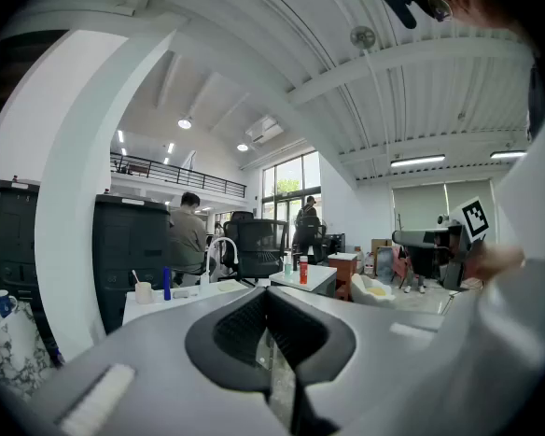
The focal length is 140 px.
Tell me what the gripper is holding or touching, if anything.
The gripper doesn't appear to be holding any object.
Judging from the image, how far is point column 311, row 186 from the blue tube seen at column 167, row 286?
18.9 ft
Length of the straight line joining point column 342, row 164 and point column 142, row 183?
21.7 ft
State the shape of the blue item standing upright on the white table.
It is a slim, upright cylinder.
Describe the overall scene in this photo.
This is a wide-angle view of a bright, white-walled workspace with a high ceiling and an upper level behind a railing. People are near office chairs and white tables with small items on them, and large dark bins stand on the left. Part of a grey and black gripper fills the foreground.
